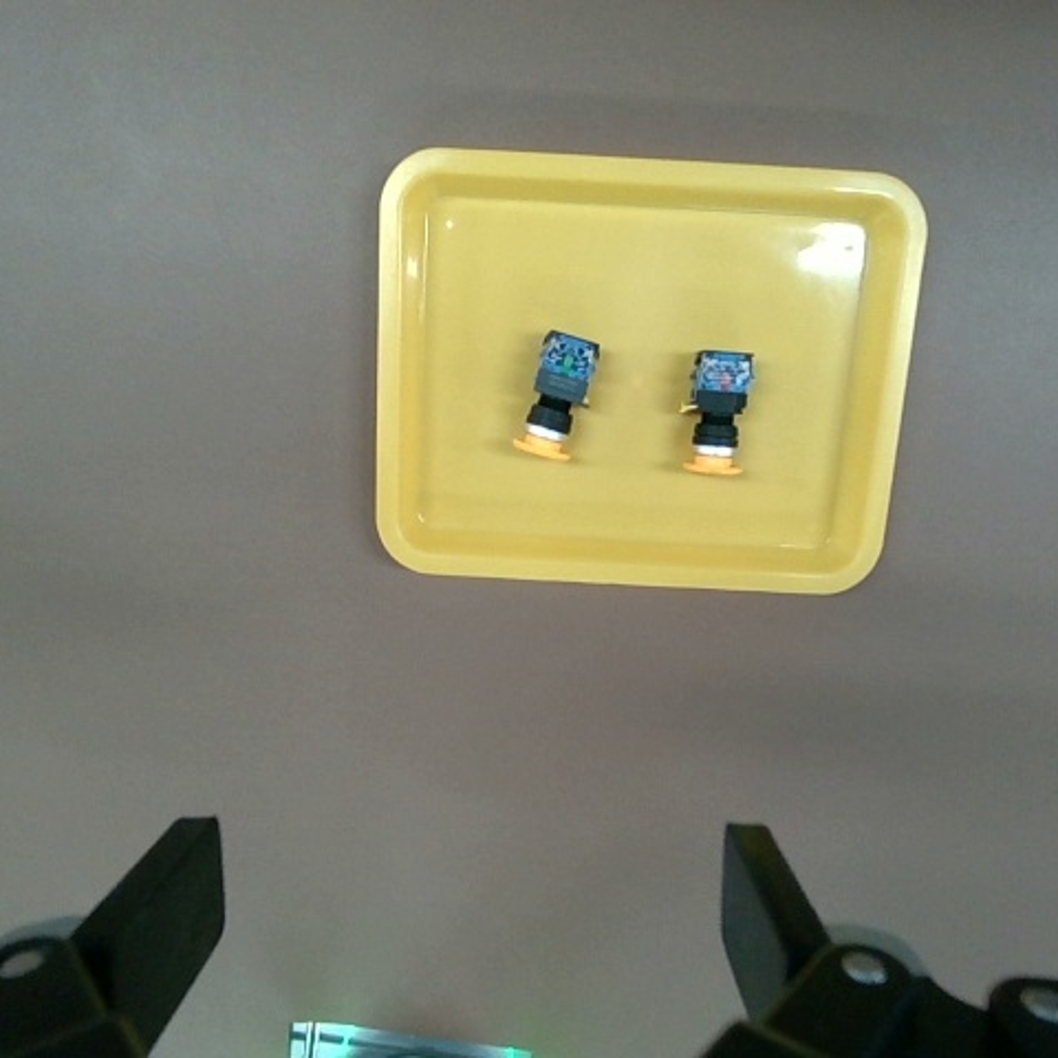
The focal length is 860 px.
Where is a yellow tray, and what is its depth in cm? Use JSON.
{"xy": [660, 263], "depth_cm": 54.6}
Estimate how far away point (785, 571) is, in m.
0.567
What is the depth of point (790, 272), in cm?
54.6
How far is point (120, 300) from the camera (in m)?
0.553
